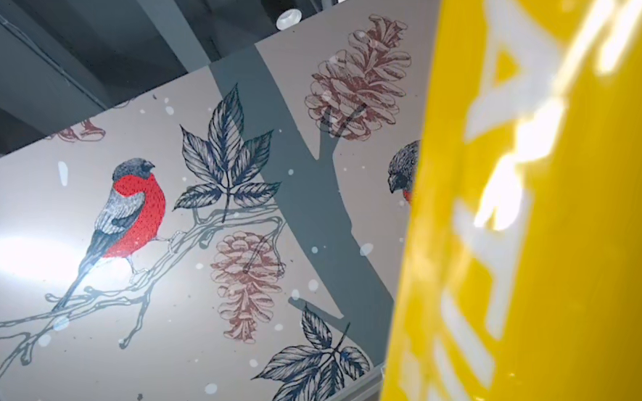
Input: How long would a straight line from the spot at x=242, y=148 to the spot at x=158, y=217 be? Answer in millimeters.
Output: 165 millimeters.
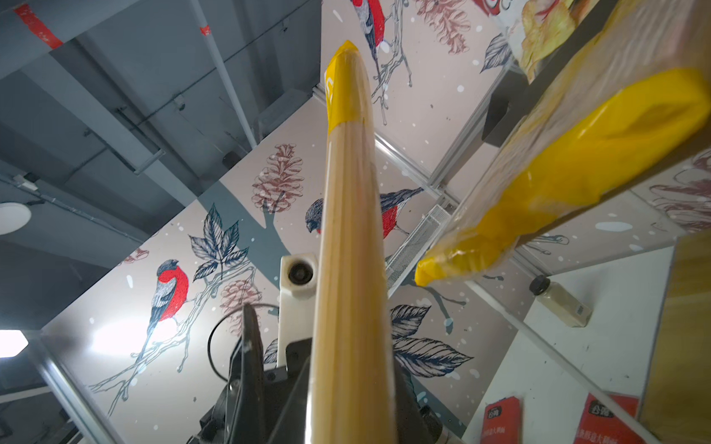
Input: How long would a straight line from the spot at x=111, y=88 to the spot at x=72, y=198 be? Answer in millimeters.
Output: 899 millimeters.
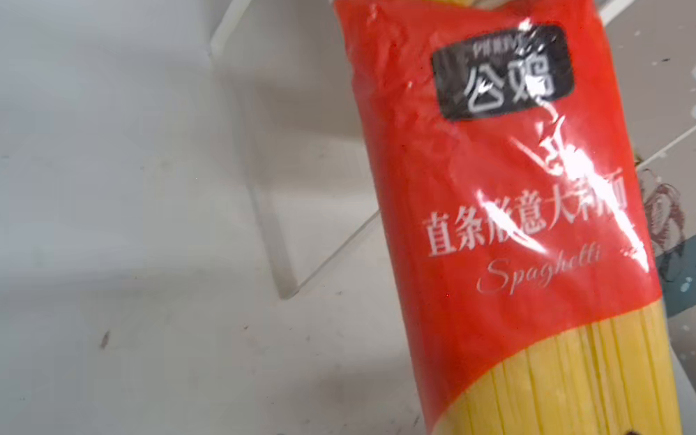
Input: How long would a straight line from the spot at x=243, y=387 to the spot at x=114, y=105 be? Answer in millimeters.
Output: 179 millimeters.
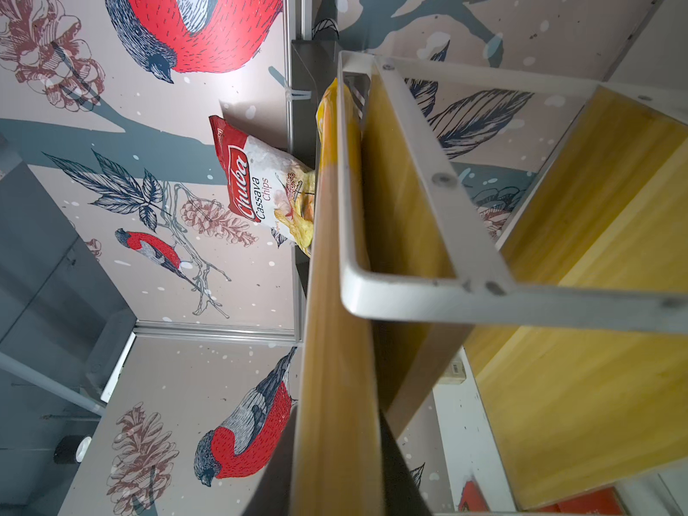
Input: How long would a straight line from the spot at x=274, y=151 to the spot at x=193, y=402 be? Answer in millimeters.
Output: 753 millimeters.
